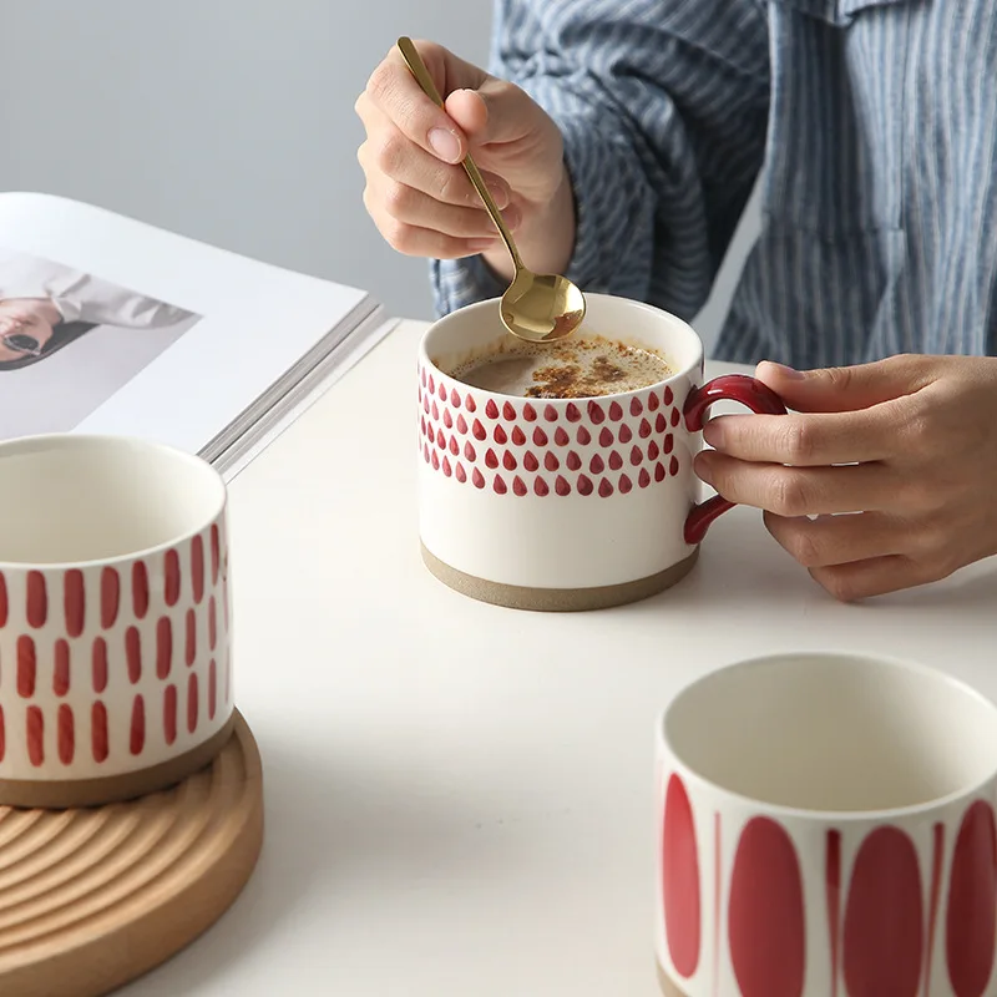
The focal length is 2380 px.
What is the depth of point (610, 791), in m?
0.68
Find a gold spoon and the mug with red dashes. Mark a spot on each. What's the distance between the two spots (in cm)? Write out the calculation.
Gold spoon: pixel (527, 287), depth ≈ 83.6 cm
Mug with red dashes: pixel (566, 469), depth ≈ 74.9 cm
Gap across the image ≈ 6.6 cm
Depth gap = 83.6 - 74.9 = 8.7 cm
Distance = √(gap across the image² + depth gap²) = √(6.6² + 8.7²) = 10.9 cm
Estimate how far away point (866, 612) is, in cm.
77.6
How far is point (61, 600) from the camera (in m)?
0.63
